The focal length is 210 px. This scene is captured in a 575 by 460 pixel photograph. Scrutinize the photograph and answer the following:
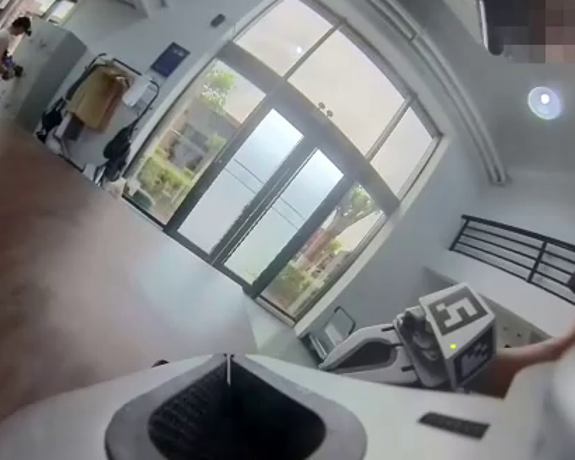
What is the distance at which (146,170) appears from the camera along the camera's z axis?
8.077 feet

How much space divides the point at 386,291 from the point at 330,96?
10.309ft

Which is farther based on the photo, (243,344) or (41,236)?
(243,344)

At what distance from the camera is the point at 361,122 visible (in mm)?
3199

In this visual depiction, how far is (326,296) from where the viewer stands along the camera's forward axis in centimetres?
339.2

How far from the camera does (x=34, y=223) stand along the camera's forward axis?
209 millimetres

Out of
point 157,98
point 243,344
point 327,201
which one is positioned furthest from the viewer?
point 327,201

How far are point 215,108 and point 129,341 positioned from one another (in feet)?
10.082

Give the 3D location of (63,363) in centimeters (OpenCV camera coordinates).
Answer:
(-22.7, 14.3, 11.7)

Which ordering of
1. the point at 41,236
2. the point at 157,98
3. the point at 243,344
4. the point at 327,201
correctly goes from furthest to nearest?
the point at 327,201 > the point at 157,98 > the point at 243,344 > the point at 41,236

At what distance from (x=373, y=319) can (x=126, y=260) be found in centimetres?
394.2

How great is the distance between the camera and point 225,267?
2.982 meters

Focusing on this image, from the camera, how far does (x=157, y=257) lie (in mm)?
496

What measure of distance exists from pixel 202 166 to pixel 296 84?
5.844 feet

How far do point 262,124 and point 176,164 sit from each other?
131.6cm

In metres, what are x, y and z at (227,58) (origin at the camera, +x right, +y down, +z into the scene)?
(-0.671, -2.405, 2.463)

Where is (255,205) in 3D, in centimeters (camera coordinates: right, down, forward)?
(-43.0, -34.8, 295.5)

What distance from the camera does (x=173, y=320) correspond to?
34.1cm

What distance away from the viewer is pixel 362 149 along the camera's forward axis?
3277 millimetres

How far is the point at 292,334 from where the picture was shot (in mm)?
3004

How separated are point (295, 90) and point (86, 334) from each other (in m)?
3.406

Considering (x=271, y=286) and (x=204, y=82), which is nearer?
(x=204, y=82)

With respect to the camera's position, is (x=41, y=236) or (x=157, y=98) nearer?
(x=41, y=236)
